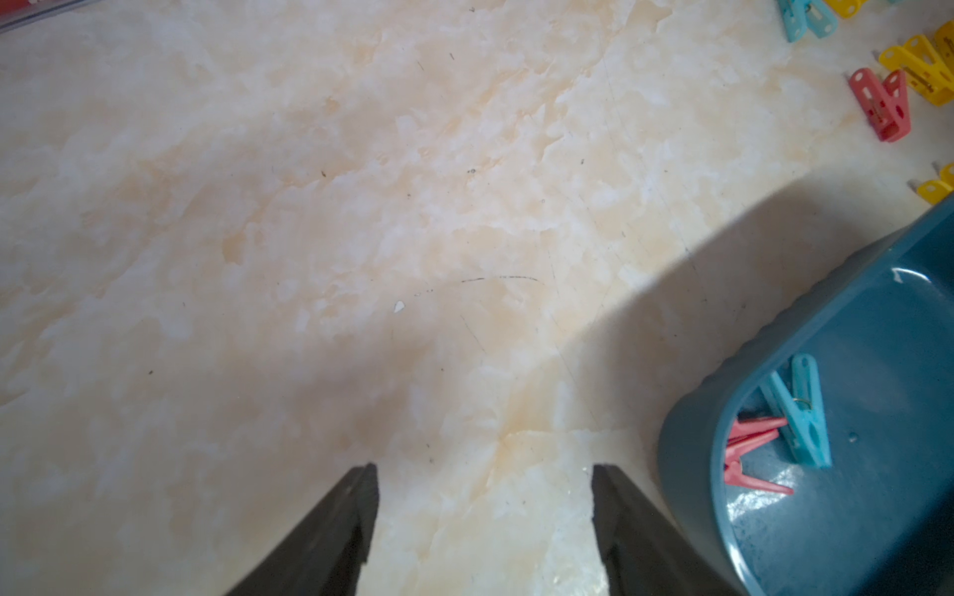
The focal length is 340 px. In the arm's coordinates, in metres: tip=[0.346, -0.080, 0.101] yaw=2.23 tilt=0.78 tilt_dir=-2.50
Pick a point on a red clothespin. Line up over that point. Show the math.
Red clothespin: at (747, 441)
Spot straight below the gripper: (478, 448)
Gap right in the image ~ 0.141 m
Gap up in the image ~ 0.003 m
Image right, in the arm's axes = (cos(yaw), sin(yaw)) = (cos(2.23), sin(2.23)) = (-0.612, 0.790)
Image up, in the arm's axes = (-sin(yaw), cos(yaw)) = (-0.790, -0.612)
Move = gap right * image right + gap up * image up = 0.141 * (-0.612, 0.790) + 0.003 * (-0.790, -0.612) = (-0.089, 0.110) m
New position = tip + move = (0.346, -0.080) + (-0.089, 0.110) = (0.257, 0.030) m
Length of the move = sqrt((-0.089)**2 + 0.110**2) = 0.141 m
Lined up before moving (within 0.02 m)? 0.141 >= 0.02, so no
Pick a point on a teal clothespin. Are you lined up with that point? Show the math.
Teal clothespin: at (803, 406)
Spot straight below the gripper: (478, 448)
Gap right in the image ~ 0.179 m
Gap up in the image ~ 0.020 m
Image right, in the arm's axes = (cos(yaw), sin(yaw)) = (cos(2.23), sin(2.23)) = (-0.612, 0.790)
Image up, in the arm's axes = (-sin(yaw), cos(yaw)) = (-0.790, -0.612)
Move = gap right * image right + gap up * image up = 0.179 * (-0.612, 0.790) + 0.020 * (-0.790, -0.612) = (-0.125, 0.129) m
New position = tip + move = (0.346, -0.080) + (-0.125, 0.129) = (0.221, 0.049) m
Length of the move = sqrt((-0.125)**2 + 0.129**2) = 0.180 m
Lined up (within 0.02 m)? 0.180 >= 0.02, so no
